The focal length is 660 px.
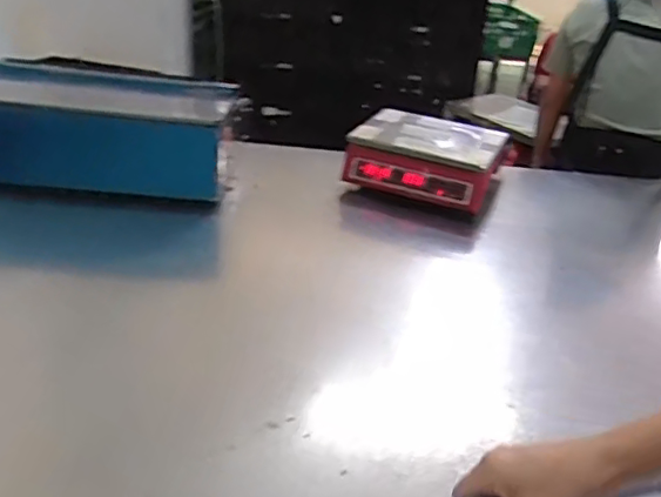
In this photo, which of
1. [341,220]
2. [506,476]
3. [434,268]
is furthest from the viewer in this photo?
[341,220]

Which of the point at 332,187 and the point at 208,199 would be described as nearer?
the point at 208,199

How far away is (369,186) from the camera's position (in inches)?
54.93

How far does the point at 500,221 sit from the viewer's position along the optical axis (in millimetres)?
1311

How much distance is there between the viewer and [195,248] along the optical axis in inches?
50.82

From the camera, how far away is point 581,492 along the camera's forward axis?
1.418 ft

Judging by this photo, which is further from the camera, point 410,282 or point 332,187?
point 332,187

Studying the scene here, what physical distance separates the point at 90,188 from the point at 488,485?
41.85 inches

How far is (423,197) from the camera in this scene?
1.37 meters

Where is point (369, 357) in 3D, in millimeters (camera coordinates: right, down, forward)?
(73, 202, 1233)

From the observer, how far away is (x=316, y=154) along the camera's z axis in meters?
1.56

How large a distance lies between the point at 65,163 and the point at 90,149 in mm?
65

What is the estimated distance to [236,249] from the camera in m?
1.30

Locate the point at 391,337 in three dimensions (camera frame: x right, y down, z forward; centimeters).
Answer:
(11.3, 16.4, 122.0)

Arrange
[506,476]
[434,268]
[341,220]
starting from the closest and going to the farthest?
[506,476], [434,268], [341,220]

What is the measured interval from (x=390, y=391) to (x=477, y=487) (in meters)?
0.77

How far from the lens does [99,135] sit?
124.3cm

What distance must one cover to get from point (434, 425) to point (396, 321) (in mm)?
204

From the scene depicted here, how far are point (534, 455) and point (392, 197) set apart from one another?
3.164 feet

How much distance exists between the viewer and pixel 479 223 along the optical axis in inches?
53.99

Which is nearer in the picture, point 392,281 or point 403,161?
point 392,281

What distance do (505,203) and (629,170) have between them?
677 millimetres

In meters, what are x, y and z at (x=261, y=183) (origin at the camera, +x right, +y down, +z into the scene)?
(-0.142, -0.134, 1.395)
